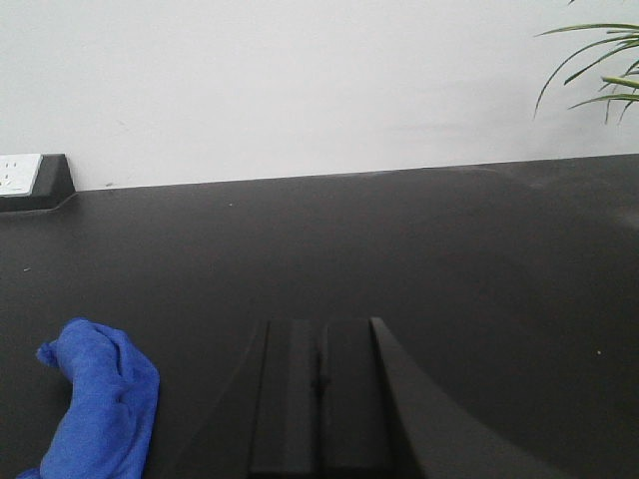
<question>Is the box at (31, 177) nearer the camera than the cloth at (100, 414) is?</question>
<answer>nope</answer>
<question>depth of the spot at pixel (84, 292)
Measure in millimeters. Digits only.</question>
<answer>547</answer>
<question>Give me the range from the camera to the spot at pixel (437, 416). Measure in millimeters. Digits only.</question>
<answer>79</answer>
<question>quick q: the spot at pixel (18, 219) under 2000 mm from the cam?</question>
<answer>yep</answer>
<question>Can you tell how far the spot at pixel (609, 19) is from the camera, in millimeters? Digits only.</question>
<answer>814</answer>
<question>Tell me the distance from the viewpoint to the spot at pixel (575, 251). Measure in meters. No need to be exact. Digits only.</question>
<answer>0.58</answer>
